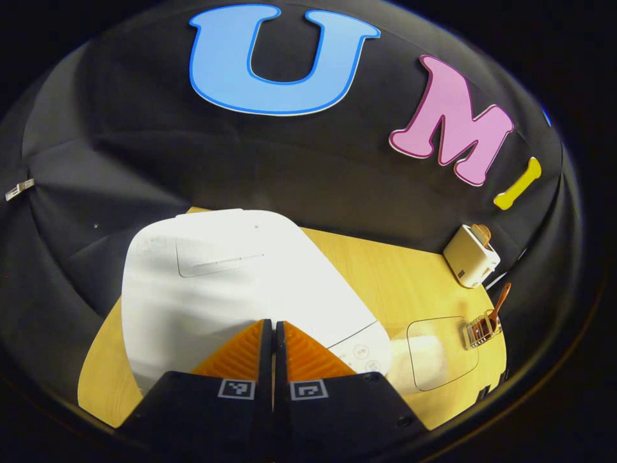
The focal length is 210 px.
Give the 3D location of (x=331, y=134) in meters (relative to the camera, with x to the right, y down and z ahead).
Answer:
(0.049, -0.202, 0.342)

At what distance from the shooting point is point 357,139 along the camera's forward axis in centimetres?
34.9

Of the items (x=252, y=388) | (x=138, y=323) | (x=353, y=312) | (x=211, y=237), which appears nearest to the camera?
(x=252, y=388)

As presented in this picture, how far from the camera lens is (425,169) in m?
0.40

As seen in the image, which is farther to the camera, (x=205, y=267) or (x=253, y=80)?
(x=253, y=80)

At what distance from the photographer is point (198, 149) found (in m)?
0.35

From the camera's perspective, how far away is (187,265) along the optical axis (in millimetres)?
192

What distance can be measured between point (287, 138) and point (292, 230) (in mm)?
208

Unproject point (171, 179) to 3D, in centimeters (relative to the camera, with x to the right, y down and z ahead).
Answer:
(-33.0, -14.9, 40.6)

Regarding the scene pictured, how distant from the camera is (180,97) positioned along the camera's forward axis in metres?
0.24

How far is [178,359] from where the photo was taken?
0.354 ft

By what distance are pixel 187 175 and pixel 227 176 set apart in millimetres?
102

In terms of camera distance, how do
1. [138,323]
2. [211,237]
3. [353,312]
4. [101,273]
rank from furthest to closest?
[101,273]
[211,237]
[353,312]
[138,323]

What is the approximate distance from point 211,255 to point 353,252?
0.43 metres

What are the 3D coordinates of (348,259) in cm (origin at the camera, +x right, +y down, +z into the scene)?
(10.7, 8.4, 53.9)

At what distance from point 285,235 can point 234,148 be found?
0.24m

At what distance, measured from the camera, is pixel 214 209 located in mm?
508

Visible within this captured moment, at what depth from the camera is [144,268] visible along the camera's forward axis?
168mm

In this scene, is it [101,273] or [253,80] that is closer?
[253,80]

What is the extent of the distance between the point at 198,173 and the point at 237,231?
26.3cm

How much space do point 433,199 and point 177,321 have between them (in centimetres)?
59.6

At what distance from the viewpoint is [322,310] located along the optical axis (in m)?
0.19

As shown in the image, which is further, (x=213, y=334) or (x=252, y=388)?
(x=213, y=334)
